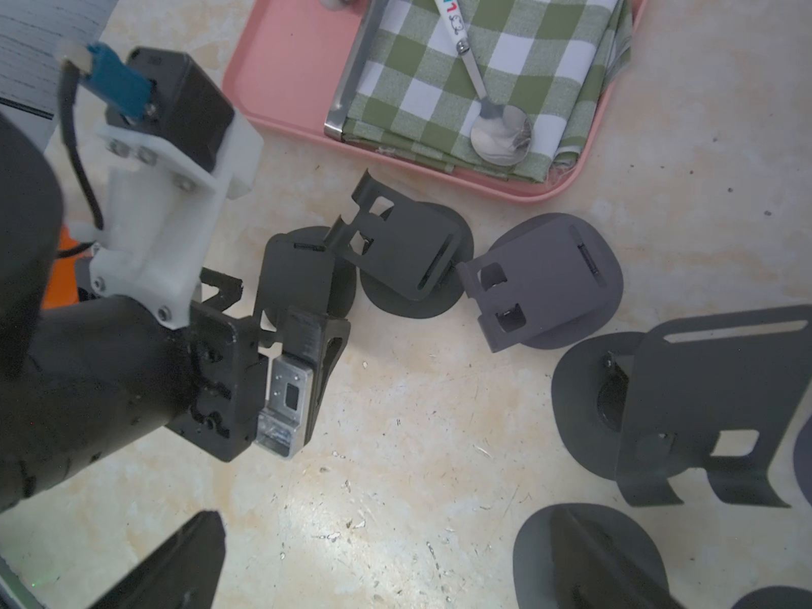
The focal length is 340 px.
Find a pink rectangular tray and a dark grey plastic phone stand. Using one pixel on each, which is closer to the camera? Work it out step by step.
Pink rectangular tray: pixel (283, 72), depth ≈ 30.4 cm
Dark grey plastic phone stand: pixel (544, 284), depth ≈ 21.3 cm
Compare the depths: 21.3 < 30.4
Answer: dark grey plastic phone stand
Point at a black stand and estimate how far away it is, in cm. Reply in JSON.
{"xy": [584, 554], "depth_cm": 7.6}
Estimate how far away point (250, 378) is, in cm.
15.2
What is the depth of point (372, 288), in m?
0.260
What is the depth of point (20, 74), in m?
0.391
